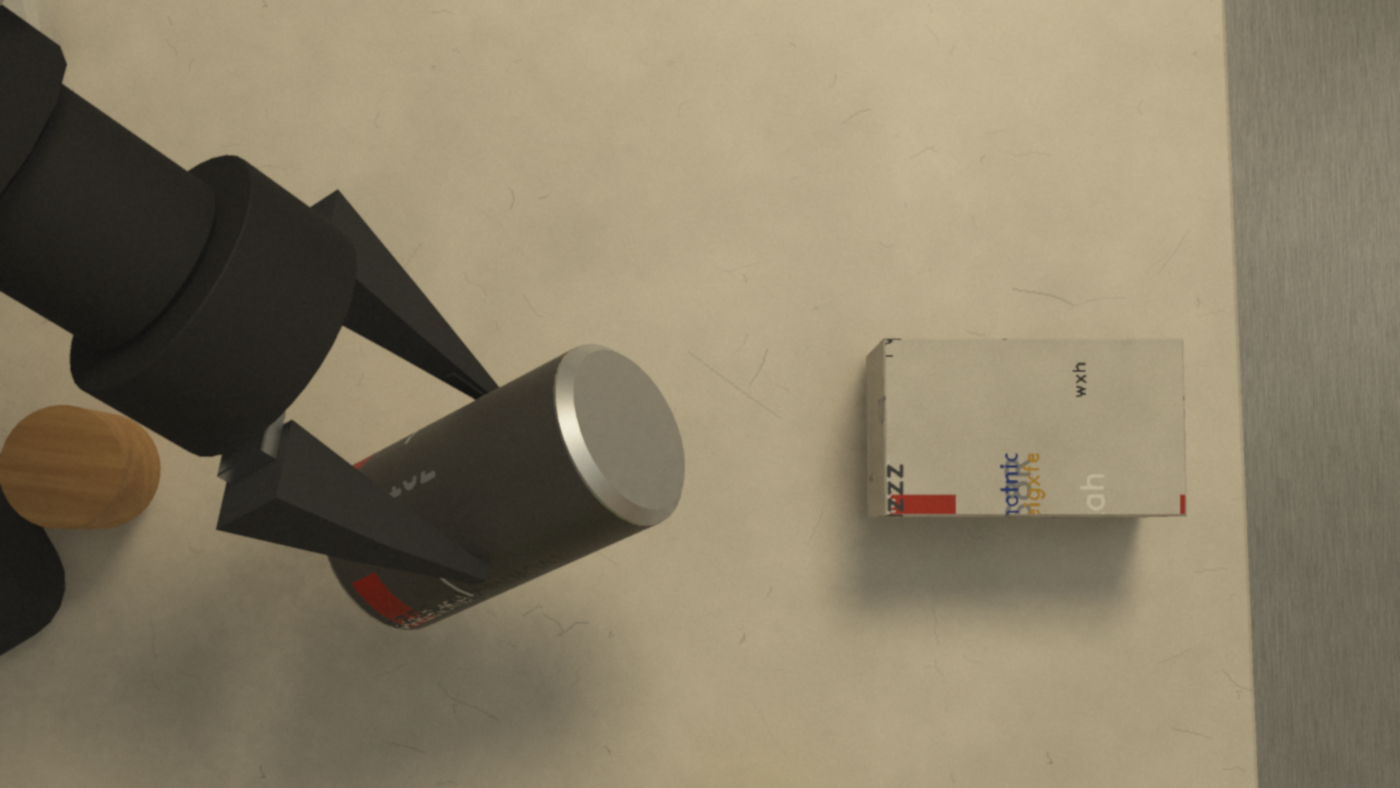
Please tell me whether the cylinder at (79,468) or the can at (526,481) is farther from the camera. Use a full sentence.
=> When the cylinder at (79,468) and the can at (526,481) are compared by camera distance, the farther is the cylinder.
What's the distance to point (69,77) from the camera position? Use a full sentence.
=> Looking through the camera, point (69,77) is about 76.4cm away.
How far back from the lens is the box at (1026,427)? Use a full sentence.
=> Relative to the camera, the box at (1026,427) sits at a depth of 67.8cm.
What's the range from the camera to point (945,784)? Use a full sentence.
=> The z-distance from the camera to point (945,784) is 73.9cm.
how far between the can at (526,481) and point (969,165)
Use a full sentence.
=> Going straight from the can at (526,481) to point (969,165) covers 29.7cm.
